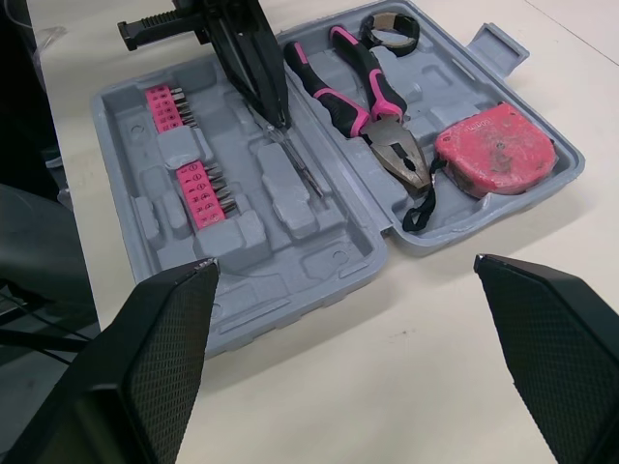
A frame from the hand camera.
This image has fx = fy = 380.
Q: Give me the depth of the point at x=578, y=239. In cm, please.
A: 20.6 centimetres
Q: For the point at x=123, y=188 and the point at x=60, y=127, whose distance to the camera is larger?
A: the point at x=60, y=127
Q: what is distance between the point at x=555, y=376 and the point at x=472, y=86
In cm, please.
A: 23.2 centimetres
Q: What's the camera's distance to the point at x=472, y=86 in cm?
A: 25.5 centimetres
Q: Is it the case that the point at x=555, y=376 lies farther from the camera than the point at x=267, y=126? (Y/N)
A: N
Q: Say the depth of the point at x=494, y=132. In cm, please.
A: 22.2 centimetres
